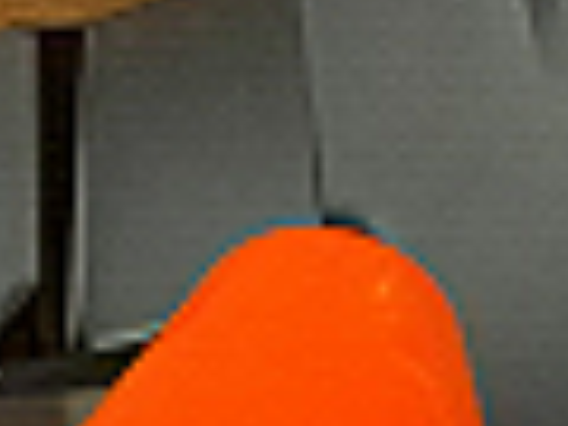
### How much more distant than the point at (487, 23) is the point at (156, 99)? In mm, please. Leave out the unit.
139

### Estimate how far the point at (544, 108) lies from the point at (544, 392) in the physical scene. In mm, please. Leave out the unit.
138

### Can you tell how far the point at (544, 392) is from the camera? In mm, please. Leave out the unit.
383

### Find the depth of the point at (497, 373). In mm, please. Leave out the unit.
395

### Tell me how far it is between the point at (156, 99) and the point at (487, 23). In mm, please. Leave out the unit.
235

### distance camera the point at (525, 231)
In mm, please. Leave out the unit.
405

